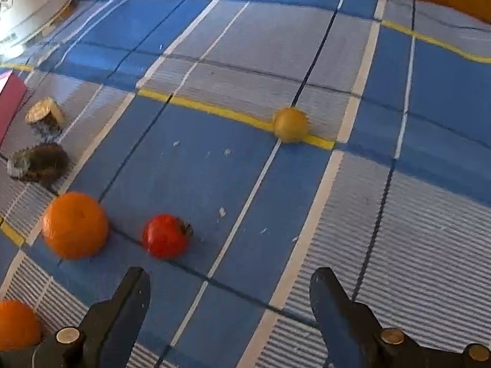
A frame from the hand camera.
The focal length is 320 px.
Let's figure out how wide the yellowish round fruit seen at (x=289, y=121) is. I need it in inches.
0.9 in
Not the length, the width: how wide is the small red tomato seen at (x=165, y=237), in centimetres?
2.6 cm
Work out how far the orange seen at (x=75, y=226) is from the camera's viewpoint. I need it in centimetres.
16.7 cm
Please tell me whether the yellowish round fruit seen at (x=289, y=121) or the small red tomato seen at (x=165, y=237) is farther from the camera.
the yellowish round fruit
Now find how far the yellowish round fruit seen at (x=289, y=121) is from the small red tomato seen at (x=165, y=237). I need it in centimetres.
10.2 cm
